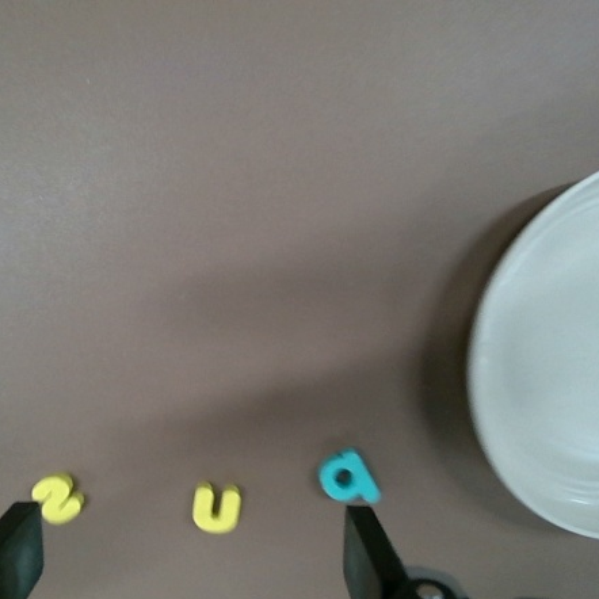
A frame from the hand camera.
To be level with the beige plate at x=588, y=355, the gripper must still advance 4.5 in.
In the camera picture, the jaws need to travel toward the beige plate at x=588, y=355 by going up.
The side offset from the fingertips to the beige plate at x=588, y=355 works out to 7.9 in to the right.
